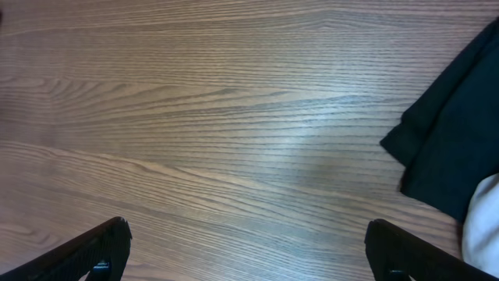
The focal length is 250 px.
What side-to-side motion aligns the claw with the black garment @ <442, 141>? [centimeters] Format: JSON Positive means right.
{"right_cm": 20.1}
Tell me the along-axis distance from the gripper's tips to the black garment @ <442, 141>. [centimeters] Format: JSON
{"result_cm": 16.5}
